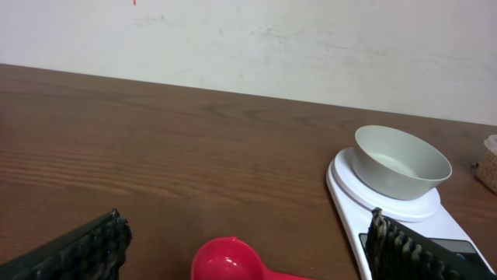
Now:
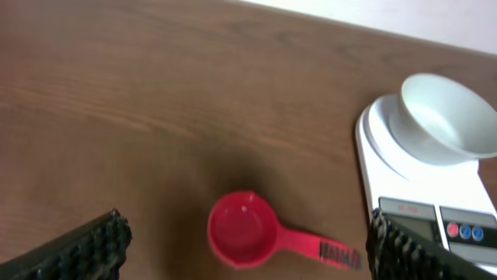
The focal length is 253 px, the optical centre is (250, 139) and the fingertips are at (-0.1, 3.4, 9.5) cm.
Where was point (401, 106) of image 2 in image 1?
[358, 151]
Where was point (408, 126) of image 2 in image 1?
[370, 168]
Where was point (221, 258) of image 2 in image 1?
out of view
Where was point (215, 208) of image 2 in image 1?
[198, 254]
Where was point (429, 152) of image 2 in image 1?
[395, 188]
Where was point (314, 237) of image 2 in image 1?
[301, 278]
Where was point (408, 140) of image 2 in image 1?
[374, 181]
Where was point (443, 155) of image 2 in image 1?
[409, 189]
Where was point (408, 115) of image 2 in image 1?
[365, 155]
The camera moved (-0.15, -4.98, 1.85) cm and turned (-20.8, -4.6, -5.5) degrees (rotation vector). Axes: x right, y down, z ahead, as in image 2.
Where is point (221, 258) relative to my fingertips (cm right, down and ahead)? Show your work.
Same point in image 1: out of view, so can't triangulate
Depth by eye ≈ 20.7 cm
Right of the camera = (x − centre x) × depth / focal length = (221 − 250) × 20.7 / 253 = -2.4 cm
Down from the camera = (y − centre y) × depth / focal length = (258 − 139) × 20.7 / 253 = 9.7 cm
From the fingertips = (right, down, depth) − fingertips = (-2.4, 9.7, 20.7) − (-0.1, 3.4, 9.5) = (-2.3, 6.3, 11.2) cm
Would the fingertips close on that exact spot? no
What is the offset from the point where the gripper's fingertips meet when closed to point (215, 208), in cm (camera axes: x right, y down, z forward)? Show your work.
Same point in image 1: (198, 254)
Lens distortion: small
Without the rotation = (198, 254) rotated by (20.8, 4.6, 5.5) degrees = (217, 150)
Parallax in y = 150 − 208 = -58 px
Pixels from centre = 150 − 139 = 11 px
Depth = (focal length × move down − pixels from centre × move ahead) / parallax = (253 × (-4.98) − 11 × 1.85) / (-58) = (-1259.94 − 20.35) / (-58) = -1280.29 / (-58) = 22.1 cm
Right of the camera = (x − centre x) × depth / focal length = (215 − 250) × 22.1 / 253 = -3.1 cm
Down from the camera = (y − centre y) × depth / focal length = (208 − 139) × 22.1 / 253 = 6.0 cm
From the fingertips = (right, down, depth) − fingertips = (-3.1, 6.0, 22.1) − (-0.1, 3.4, 9.5) = (-3.0, 2.6, 12.6) cm
Would the fingertips close on that exact spot? no
